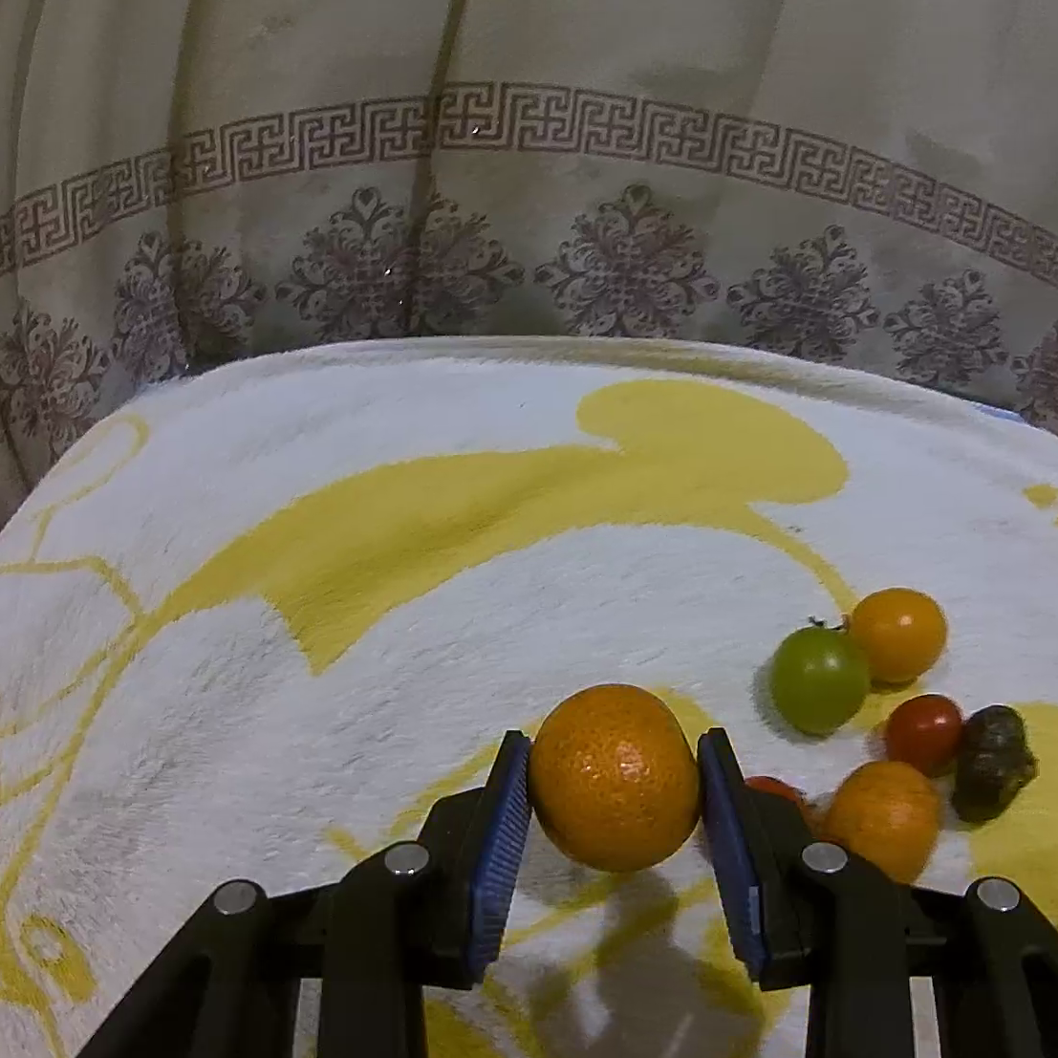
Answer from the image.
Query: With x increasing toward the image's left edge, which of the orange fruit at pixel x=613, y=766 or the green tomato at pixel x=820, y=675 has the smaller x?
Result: The green tomato.
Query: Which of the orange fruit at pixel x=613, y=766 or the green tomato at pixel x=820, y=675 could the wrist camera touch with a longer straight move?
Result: The green tomato.
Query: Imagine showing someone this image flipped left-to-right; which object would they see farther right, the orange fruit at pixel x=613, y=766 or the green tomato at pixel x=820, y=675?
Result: The orange fruit.
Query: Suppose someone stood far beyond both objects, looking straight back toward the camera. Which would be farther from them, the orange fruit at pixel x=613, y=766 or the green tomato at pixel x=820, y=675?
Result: The orange fruit.
